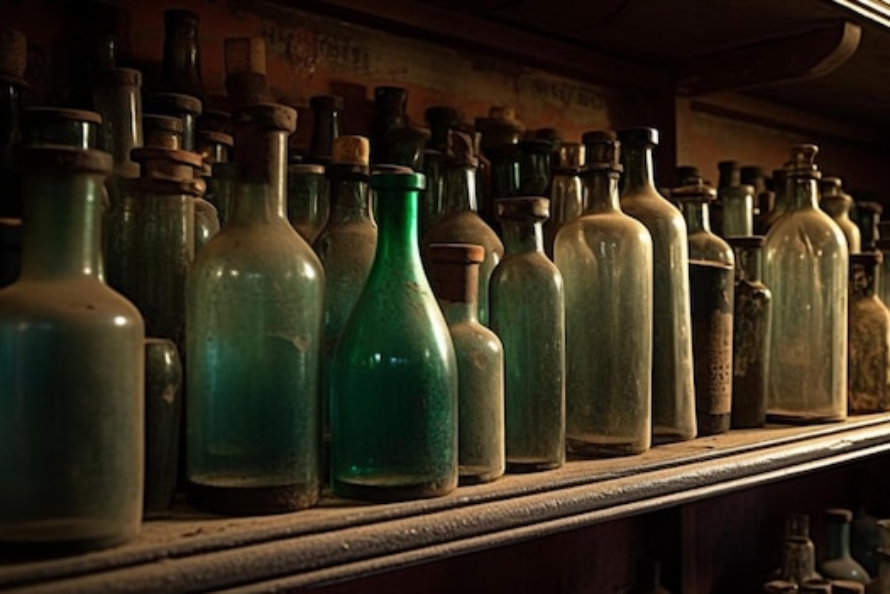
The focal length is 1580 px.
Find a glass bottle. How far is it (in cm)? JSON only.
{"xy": [254, 341], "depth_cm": 96.1}
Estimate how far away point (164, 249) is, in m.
0.989
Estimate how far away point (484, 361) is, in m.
1.066
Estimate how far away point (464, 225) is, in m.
1.178
